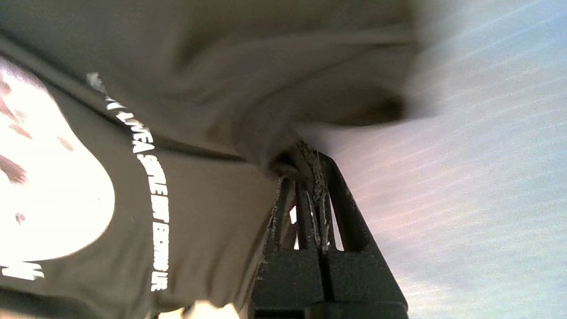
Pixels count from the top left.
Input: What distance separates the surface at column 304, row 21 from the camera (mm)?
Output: 100
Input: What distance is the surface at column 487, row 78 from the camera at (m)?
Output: 0.113
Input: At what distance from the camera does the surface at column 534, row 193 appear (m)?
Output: 0.133
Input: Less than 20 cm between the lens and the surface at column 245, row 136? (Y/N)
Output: Y
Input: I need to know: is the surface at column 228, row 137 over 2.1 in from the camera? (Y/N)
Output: Y
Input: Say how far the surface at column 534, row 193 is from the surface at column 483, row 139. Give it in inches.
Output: 1.6
